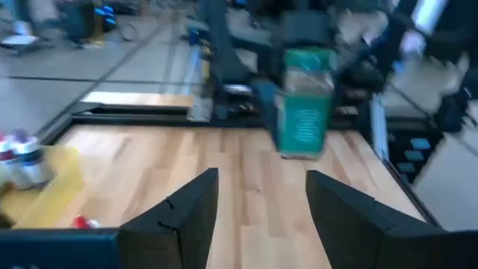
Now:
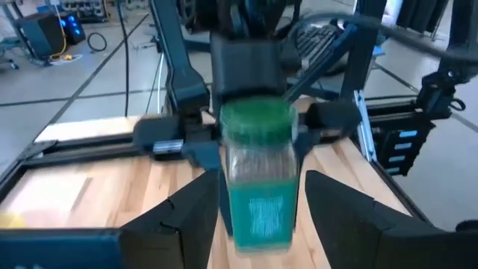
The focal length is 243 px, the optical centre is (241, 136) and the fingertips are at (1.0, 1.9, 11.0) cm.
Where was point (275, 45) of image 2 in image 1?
[328, 18]
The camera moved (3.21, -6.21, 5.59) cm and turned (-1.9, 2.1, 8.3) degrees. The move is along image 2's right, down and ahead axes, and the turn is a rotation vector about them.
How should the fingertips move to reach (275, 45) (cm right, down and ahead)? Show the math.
In image 1: (328, 18)
Lens distortion: small
With the camera's turn undone = (328, 18) rotated by (1.9, -2.1, -8.3) degrees = (301, -2)
Parallax in y = -2 - 45 = -47 px
Pixels from centre = -2 - 136 = -138 px
Depth = (focal length * move down - pixels from centre * move ahead) / parallax = (243 * (-6.21) - (-138) * 5.59) / (-47) = (-1509.03 - (-771.42)) / (-47) = -737.61 / (-47) = 15.7 cm
Right of the camera = (x - centre x) * depth / focal length = (275 - 241) * 15.7 / 243 = 2.2 cm
Down from the camera = (y - centre y) * depth / focal length = (45 - 136) * 15.7 / 243 = -5.9 cm
From the fingertips = (right, down, depth) - fingertips = (2.2, -5.9, 15.7) - (1.0, 1.9, 11.0) = (1.2, -7.8, 4.7) cm
Between the fingers? no
